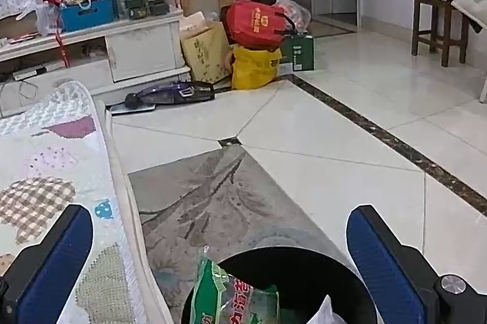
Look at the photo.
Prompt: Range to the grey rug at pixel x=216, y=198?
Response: About 118.2 cm.

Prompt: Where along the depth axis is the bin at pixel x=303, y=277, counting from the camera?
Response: About 40.2 cm.

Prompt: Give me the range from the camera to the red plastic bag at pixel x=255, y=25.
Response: About 189.6 cm.

